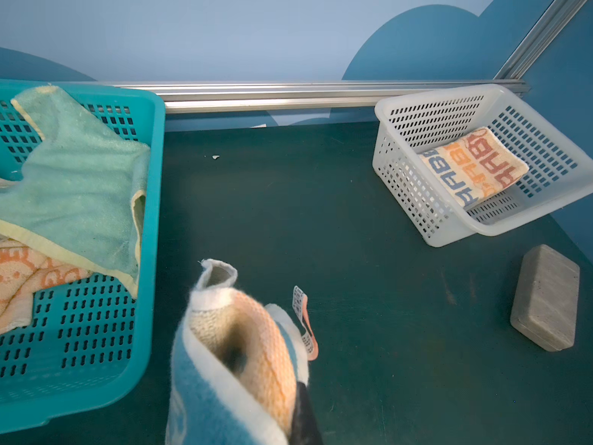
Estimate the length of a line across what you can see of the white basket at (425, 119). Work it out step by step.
Actual size ≈ 33.9 cm
Edges: (381, 178), (570, 141)
Size in pixels = √((570 − 381)² + (178 − 141)²) = 193 px
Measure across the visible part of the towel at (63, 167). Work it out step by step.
Actual size ≈ 16.4 cm
Edges: (29, 247), (88, 111)
Size in pixels = √((88 − 29)² + (247 − 111)²) = 148 px
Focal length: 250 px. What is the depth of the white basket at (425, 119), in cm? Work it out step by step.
Depth = focal length × actual size / size in pixels = 250 × 33.9 / 193 = 43.9 cm
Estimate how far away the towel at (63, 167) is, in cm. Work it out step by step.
Depth = focal length × actual size / size in pixels = 250 × 16.4 / 148 = 27.7 cm
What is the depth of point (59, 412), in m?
0.17
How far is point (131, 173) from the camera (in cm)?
34.2
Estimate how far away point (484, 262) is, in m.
0.43
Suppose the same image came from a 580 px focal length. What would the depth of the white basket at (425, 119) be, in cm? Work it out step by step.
Depth = focal length × actual size / size in pixels = 580 × 33.9 / 193 = 101.9 cm
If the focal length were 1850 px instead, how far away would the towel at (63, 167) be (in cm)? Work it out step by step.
Depth = focal length × actual size / size in pixels = 1850 × 16.4 / 148 = 205.0 cm
